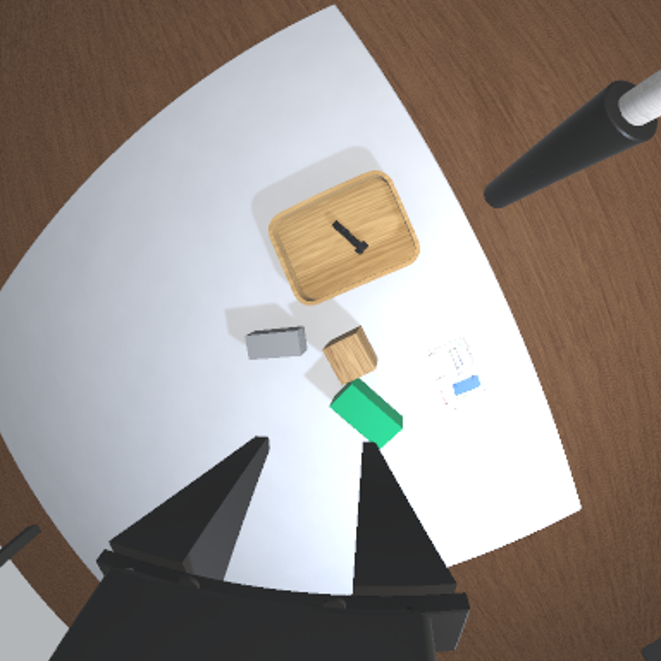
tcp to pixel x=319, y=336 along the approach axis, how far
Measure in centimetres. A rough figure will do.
30 cm
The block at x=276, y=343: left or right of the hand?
Left
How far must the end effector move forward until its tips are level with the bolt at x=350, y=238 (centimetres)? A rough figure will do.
28 cm
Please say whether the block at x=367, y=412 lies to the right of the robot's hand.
Yes
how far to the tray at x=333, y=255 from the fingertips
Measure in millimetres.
305 mm
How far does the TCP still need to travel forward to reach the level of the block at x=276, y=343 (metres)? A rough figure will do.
0.27 m
